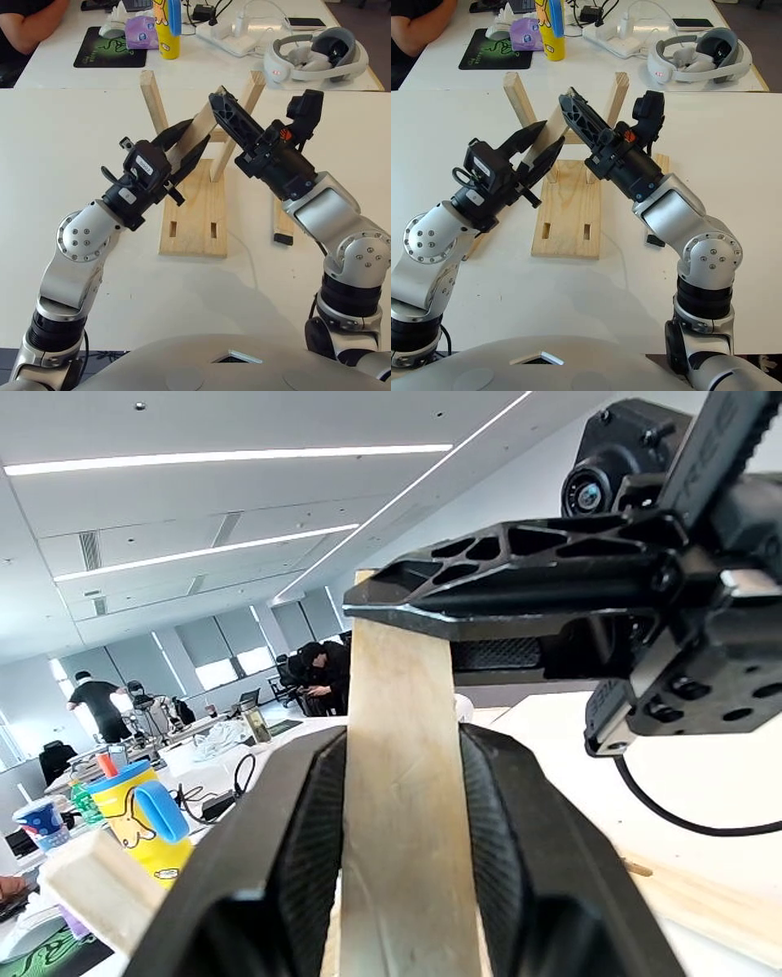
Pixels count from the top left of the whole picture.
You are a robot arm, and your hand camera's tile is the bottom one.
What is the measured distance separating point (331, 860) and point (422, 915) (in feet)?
0.073

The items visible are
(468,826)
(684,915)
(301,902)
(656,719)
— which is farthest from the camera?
(684,915)

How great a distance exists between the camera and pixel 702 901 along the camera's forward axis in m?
0.271

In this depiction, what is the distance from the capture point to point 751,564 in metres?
0.080

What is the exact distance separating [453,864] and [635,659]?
0.075 m

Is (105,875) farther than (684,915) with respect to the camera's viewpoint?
No

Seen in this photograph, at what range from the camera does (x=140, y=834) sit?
0.544m

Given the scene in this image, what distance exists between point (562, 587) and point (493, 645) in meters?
0.032

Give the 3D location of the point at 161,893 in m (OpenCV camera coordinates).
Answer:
(-0.095, 0.073, 0.148)

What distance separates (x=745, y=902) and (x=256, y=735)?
1433mm

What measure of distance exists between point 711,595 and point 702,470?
0.094ft

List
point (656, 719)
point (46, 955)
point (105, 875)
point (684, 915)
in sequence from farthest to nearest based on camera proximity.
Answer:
point (46, 955)
point (684, 915)
point (105, 875)
point (656, 719)

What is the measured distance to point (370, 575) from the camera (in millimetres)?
108

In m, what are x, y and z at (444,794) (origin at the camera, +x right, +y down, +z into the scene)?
(0.010, 0.019, 0.084)

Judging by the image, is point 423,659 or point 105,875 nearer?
point 423,659

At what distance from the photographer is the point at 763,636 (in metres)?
0.079

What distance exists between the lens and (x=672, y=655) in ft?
0.293

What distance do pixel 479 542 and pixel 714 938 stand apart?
31.1 cm

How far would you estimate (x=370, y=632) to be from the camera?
0.332 feet

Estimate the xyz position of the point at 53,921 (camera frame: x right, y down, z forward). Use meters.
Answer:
(-0.561, 0.342, 0.590)

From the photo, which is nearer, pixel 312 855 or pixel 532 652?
pixel 312 855

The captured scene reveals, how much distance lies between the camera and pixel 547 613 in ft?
0.287

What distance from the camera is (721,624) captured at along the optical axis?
80mm
